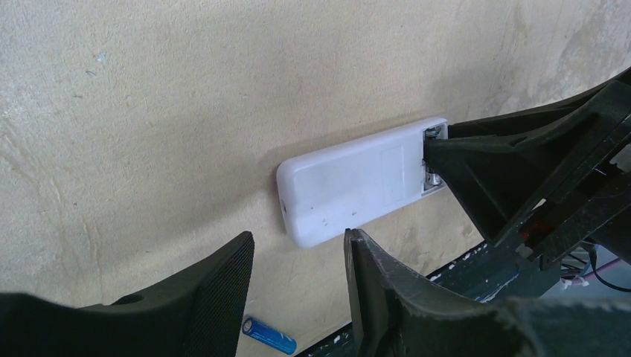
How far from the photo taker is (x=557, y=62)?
29.7 centimetres

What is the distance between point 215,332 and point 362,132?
0.15 metres

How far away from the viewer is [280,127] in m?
0.18

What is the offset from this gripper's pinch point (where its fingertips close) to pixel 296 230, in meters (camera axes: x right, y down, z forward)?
(-0.006, 0.004, 0.035)

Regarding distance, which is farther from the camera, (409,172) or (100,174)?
(409,172)

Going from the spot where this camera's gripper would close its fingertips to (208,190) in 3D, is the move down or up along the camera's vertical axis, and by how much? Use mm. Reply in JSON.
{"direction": "up", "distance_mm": 19}

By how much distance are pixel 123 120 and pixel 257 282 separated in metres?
0.12

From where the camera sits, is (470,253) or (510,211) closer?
(510,211)

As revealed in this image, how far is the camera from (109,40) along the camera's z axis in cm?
13.4

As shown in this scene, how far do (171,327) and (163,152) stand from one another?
117 millimetres

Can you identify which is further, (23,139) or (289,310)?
(289,310)

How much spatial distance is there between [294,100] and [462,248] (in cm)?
21.8

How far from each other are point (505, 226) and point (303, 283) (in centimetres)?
13.0

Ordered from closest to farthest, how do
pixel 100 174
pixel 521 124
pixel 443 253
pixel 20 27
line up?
pixel 20 27 < pixel 100 174 < pixel 521 124 < pixel 443 253

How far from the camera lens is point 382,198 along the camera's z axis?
8.23 inches

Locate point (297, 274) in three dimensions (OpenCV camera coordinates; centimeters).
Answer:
(-1.6, 6.3, 21.4)

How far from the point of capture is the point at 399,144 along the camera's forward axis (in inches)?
8.05

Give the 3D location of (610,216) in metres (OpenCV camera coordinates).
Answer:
(0.122, 0.015, 0.133)

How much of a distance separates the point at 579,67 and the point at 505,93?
4.64 inches

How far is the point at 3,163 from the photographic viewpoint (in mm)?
128

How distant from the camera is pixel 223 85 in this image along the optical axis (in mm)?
161

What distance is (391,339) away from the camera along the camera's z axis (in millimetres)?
69

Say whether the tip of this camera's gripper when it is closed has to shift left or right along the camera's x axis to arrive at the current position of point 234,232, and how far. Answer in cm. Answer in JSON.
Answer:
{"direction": "left", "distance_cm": 4.2}

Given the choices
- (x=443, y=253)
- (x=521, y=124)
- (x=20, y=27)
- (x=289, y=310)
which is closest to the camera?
(x=20, y=27)

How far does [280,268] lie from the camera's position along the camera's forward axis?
0.677ft

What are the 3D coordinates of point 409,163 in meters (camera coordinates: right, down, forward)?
(0.059, -0.012, 0.213)

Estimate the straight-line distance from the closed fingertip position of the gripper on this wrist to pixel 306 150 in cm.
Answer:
6.2
